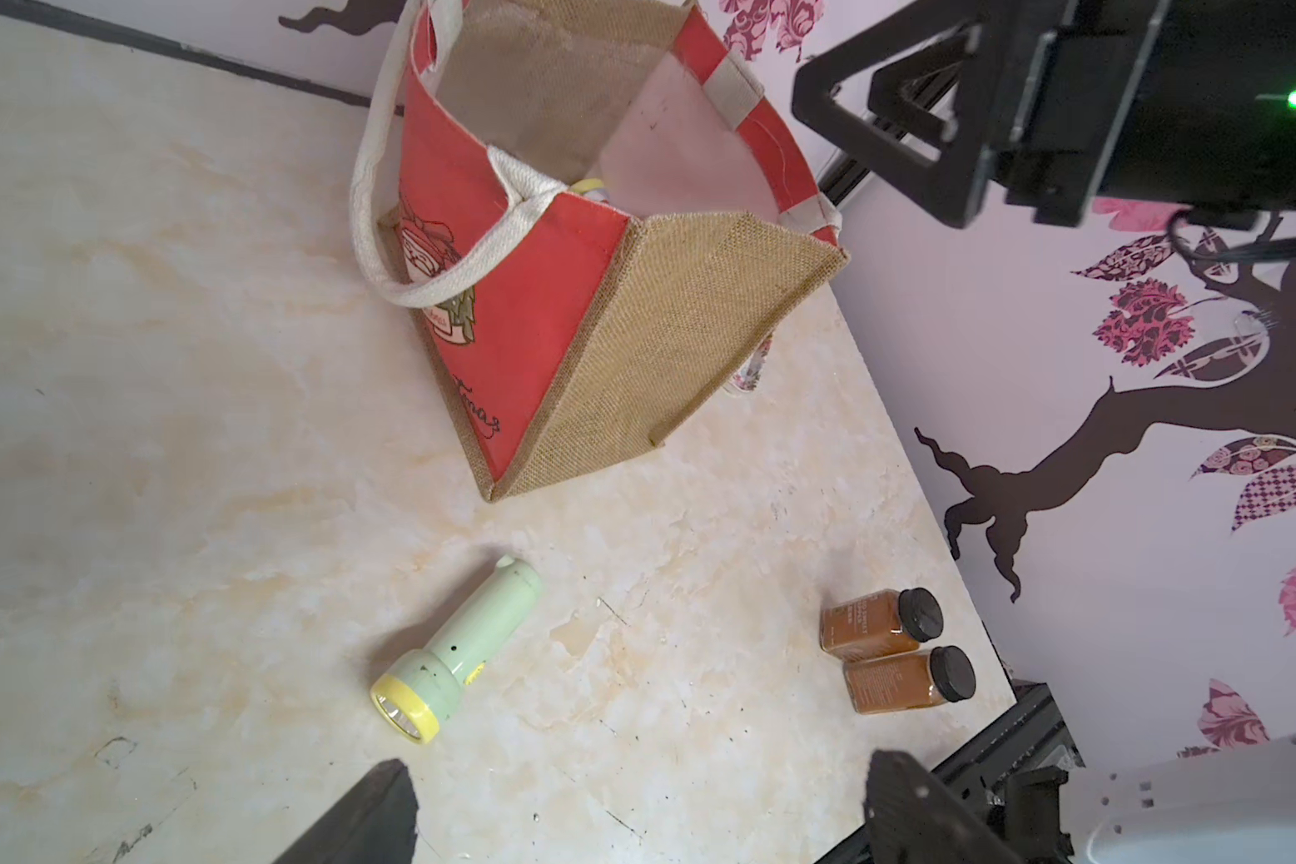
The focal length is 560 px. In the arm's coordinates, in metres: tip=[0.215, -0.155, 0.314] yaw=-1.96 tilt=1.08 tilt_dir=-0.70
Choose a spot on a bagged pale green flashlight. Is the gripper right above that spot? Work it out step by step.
Bagged pale green flashlight: at (416, 694)
Where the gripper would land: (384, 816)
Offset right in the image ≈ -0.001 m
Offset up in the image ≈ 0.056 m
Image right, in the arm's axes = (cos(yaw), sin(yaw)) = (cos(-1.96), sin(-1.96)) = (-0.379, -0.925)
Image up, in the arm's axes = (-sin(yaw), cos(yaw)) = (0.925, -0.379)
Move = offset right · image right + offset up · image up = -0.001 · (-0.379, -0.925) + 0.056 · (0.925, -0.379) = (0.052, -0.020) m
New position = tip + move = (0.215, -0.155) + (0.052, -0.020) = (0.267, -0.175) m
Distance to move = √(0.052² + (-0.020)²) = 0.056 m
Lined up (within 0.02 m)? 0.056 ≥ 0.02, so no
